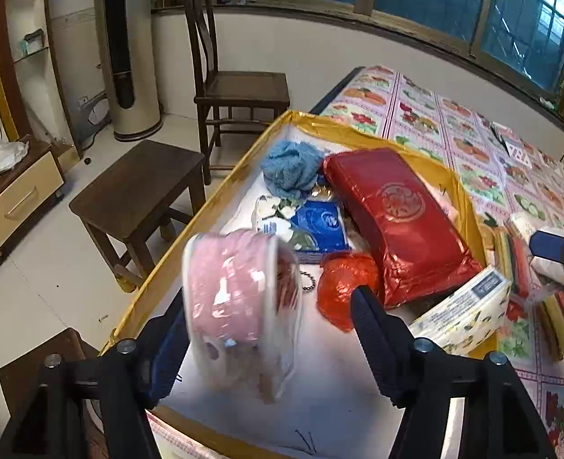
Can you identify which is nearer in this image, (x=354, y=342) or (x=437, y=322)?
(x=437, y=322)

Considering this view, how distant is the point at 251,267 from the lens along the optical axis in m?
0.092

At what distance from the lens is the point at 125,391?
54 mm

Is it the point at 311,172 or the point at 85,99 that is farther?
the point at 85,99

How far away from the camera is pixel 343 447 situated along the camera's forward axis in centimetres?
12.7

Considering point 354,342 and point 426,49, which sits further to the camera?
point 426,49

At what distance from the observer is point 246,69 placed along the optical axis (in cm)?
145.4

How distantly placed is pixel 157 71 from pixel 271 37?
956 mm

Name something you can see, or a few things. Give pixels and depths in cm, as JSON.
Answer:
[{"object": "blue tissue pack", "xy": [319, 226], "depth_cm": 21.1}, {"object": "red foil package", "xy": [404, 224], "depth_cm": 18.3}, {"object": "red crinkled bag", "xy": [342, 287], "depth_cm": 17.3}, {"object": "floral tissue pack", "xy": [462, 312], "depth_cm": 13.0}, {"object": "blue knit cloth", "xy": [292, 168], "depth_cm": 22.6}, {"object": "fruit-print tabletop", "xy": [458, 125], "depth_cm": 51.2}]

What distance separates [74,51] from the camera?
1.117 meters

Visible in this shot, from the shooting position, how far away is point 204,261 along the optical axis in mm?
92

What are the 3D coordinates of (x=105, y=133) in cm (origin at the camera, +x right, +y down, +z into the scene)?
(-136.4, -73.4, 172.4)

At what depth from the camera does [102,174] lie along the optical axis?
2.256 feet

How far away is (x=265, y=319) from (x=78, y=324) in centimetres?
114.8

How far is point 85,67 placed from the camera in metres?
1.280

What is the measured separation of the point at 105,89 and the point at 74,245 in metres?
1.094

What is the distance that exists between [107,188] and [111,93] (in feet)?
4.091

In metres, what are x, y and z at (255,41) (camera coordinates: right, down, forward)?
(-0.148, -1.078, 1.315)
